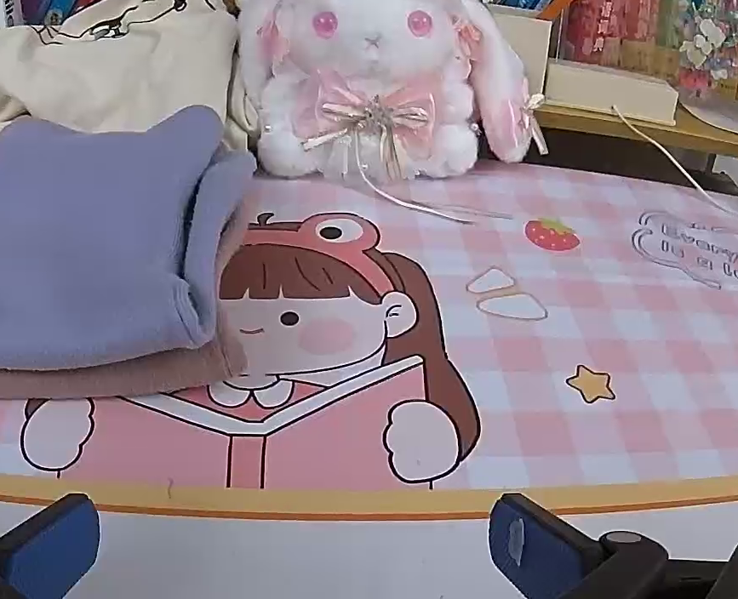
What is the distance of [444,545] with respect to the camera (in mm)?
226

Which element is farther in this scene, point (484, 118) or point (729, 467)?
point (484, 118)

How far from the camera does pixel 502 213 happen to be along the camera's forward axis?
1.412 feet

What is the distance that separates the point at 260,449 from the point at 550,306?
7.25 inches

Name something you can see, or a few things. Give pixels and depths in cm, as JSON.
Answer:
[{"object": "white plush bunny", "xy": [372, 63], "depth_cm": 39.4}]

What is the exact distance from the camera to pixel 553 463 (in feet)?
0.857

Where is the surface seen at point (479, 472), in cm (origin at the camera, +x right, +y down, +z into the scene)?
(4.7, 7.1, 25.5)

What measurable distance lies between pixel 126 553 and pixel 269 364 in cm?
11.6

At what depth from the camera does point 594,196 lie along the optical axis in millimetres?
467

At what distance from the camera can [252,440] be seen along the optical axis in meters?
0.260

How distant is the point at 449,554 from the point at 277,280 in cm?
18.5

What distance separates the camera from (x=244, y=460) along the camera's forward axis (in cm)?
25.1

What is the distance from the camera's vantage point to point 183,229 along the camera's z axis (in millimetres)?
300

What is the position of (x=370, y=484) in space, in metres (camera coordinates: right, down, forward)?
(0.002, 0.073, 0.246)

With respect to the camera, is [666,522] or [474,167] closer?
[666,522]

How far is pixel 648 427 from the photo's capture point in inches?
11.08

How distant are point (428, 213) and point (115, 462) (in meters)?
0.261

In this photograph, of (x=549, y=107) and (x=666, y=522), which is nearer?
(x=666, y=522)
